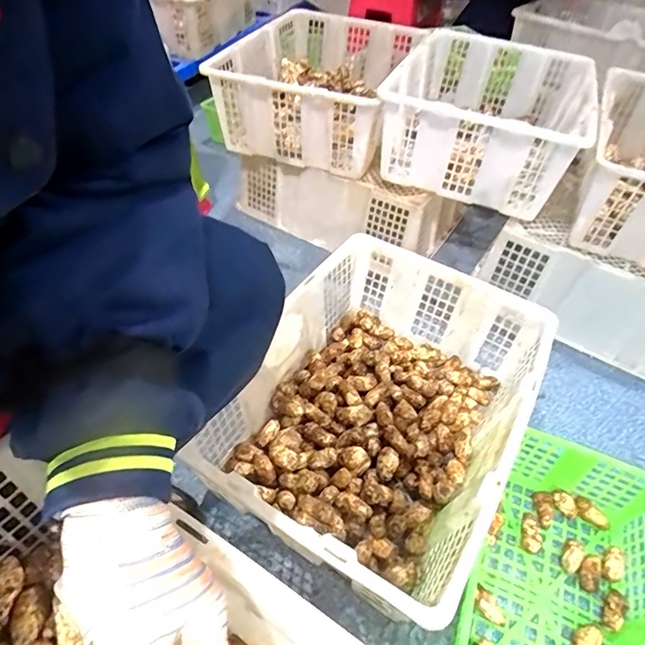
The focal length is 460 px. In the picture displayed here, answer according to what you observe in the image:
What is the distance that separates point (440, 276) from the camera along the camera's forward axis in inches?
28.81

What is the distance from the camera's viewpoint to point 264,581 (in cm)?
28.3

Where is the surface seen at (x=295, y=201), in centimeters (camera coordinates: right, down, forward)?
(-5.8, -26.3, 99.7)

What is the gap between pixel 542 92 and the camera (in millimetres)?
989

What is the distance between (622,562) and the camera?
0.573 meters

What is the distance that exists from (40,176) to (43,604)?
0.327 metres

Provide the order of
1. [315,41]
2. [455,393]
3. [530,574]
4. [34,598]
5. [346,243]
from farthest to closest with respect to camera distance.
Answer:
[315,41] → [346,243] → [455,393] → [530,574] → [34,598]

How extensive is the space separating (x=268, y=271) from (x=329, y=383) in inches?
14.88

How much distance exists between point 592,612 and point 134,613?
22.48 inches

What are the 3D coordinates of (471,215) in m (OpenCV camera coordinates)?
(0.356, -0.255, 1.098)

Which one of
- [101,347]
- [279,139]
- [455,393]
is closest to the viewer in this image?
[101,347]

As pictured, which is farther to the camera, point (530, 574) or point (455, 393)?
point (455, 393)

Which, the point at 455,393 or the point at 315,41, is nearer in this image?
the point at 455,393

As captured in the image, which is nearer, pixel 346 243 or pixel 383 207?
pixel 346 243

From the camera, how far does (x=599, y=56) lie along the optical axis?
3.074ft

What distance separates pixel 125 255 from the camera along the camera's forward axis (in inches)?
9.91

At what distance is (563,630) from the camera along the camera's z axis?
53.7 cm

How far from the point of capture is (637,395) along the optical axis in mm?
773

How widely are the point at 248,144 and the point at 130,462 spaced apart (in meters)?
0.819

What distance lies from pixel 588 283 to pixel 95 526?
81.0 cm

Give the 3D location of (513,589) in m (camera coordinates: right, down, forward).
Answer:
(0.235, 0.328, 0.566)

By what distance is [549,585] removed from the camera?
1.879ft

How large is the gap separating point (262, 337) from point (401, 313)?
48.8cm
